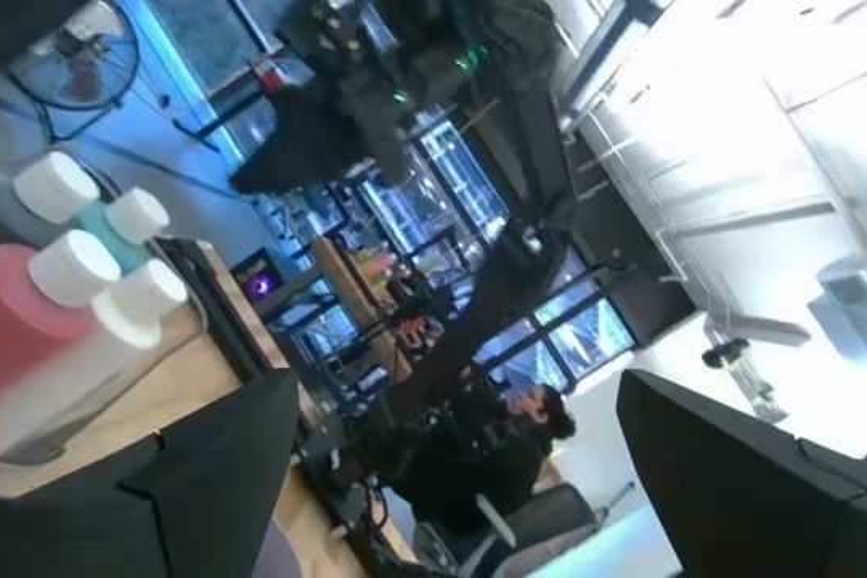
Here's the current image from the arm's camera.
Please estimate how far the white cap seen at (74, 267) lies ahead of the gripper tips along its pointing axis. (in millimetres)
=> roughly 107 mm
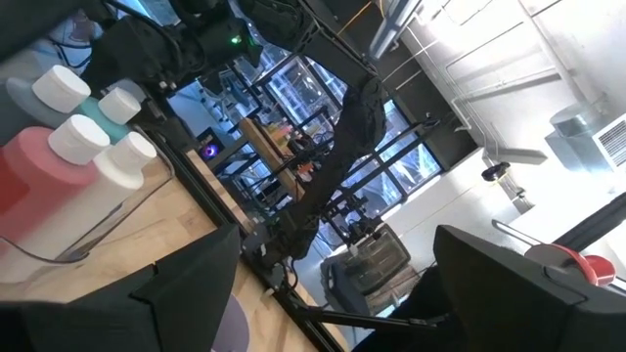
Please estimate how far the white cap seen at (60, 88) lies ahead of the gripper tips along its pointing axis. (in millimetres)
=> roughly 134 mm
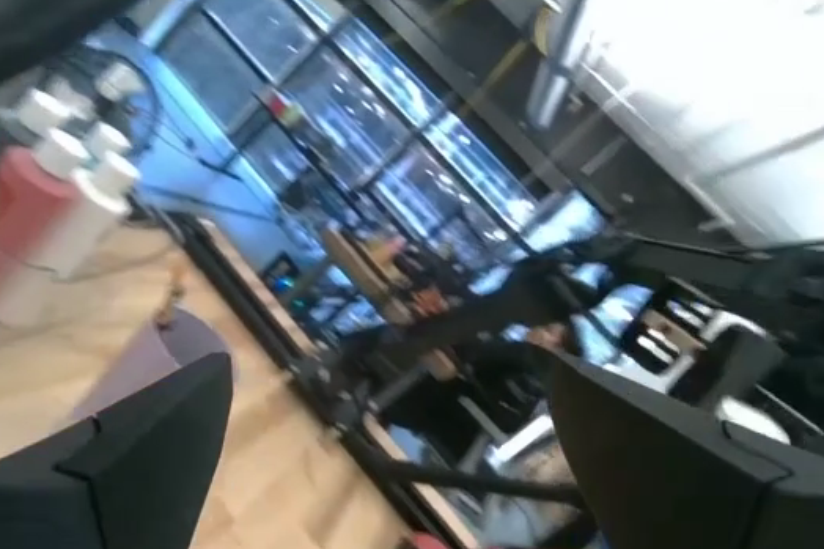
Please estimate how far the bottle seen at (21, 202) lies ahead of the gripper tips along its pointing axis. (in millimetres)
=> roughly 229 mm
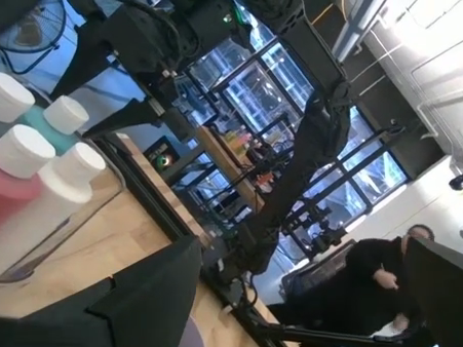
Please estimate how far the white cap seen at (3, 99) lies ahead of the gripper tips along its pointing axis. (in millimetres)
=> roughly 132 mm
